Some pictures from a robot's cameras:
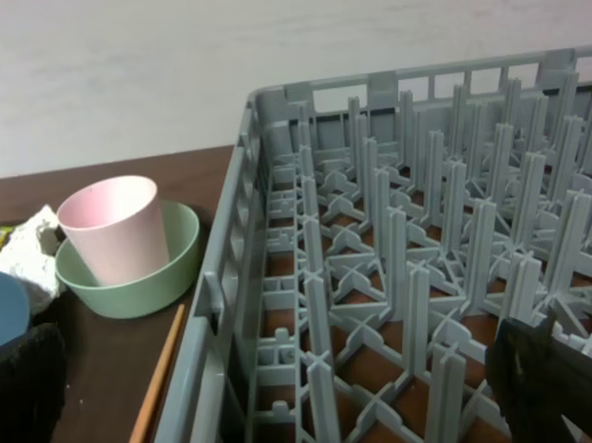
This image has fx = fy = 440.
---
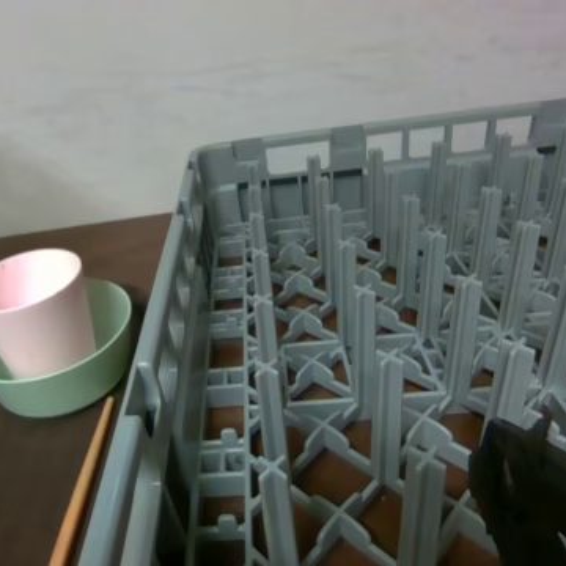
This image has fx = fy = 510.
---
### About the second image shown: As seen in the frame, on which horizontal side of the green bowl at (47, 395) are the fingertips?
right

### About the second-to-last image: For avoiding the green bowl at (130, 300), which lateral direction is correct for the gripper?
right

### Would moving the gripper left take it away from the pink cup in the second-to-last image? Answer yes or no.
No

